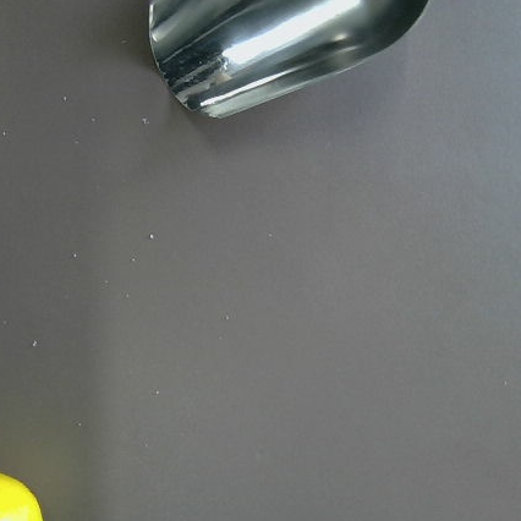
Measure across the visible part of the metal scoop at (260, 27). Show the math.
Physical span ≈ 12.9 cm
Endpoints: (149, 27), (409, 27)
Span in pixels = 409 - 149 = 260 px
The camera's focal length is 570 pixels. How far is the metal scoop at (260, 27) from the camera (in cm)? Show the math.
Depth = focal length · physical span / span in pixels = 570 · 12.9 / 260 = 28.3 cm
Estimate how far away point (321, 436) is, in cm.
32.6
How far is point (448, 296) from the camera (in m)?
0.33
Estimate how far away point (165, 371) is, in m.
0.32
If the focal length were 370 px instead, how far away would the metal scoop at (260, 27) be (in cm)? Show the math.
Depth = focal length · physical span / span in pixels = 370 · 12.9 / 260 = 18.4 cm
